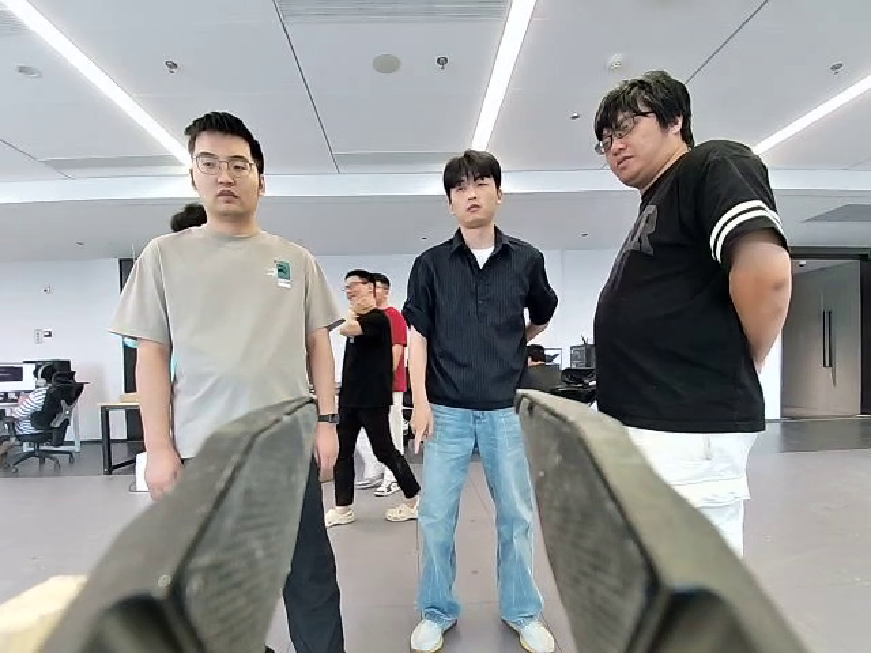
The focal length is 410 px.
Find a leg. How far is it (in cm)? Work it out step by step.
Position in the image: (500, 445)
Edge pixels: (497, 411), (527, 625)
Size in pixels = √((527 - 497)² + (625 - 411)²) = 216 px
Real size ≈ 69.3 cm
Distance = focal length × real size / size in pixels = 410 × 69.3 / 216 = 131.5 cm
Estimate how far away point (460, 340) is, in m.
1.289
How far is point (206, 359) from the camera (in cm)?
90.7
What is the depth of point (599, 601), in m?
0.064
